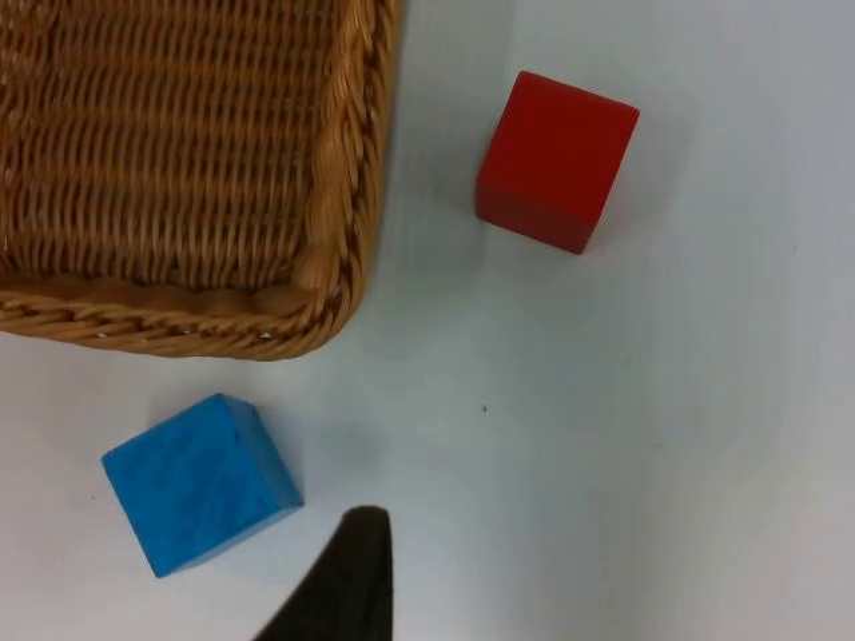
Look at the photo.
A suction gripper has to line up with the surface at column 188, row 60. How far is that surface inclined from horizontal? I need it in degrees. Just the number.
3
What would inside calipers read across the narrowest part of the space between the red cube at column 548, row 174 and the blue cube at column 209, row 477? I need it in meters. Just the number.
0.122
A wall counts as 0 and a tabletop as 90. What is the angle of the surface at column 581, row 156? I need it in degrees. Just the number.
89
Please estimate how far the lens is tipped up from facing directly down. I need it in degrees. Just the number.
12
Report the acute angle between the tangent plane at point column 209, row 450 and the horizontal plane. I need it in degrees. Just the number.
1
